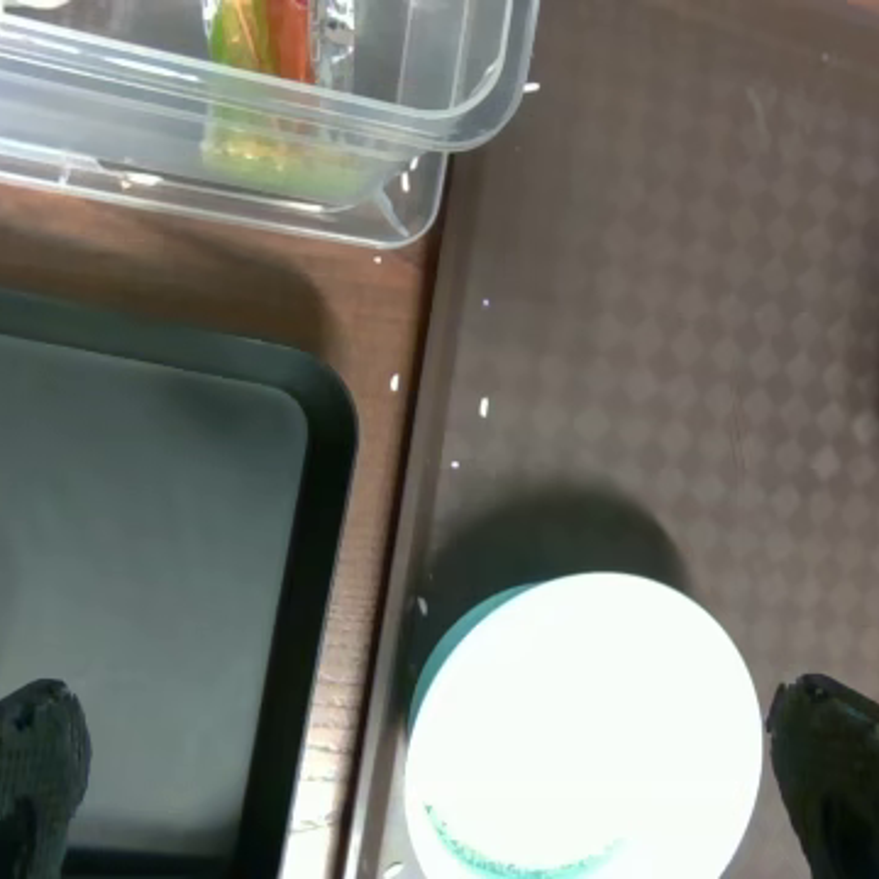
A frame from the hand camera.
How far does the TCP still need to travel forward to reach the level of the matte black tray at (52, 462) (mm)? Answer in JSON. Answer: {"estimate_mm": 148}
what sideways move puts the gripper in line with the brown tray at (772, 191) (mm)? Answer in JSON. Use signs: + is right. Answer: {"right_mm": 139}
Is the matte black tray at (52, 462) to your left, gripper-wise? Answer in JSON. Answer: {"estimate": true}
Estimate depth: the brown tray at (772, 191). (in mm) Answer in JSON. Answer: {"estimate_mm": 315}
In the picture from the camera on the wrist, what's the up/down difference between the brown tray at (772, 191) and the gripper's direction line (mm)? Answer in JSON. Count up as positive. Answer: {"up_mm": 23}
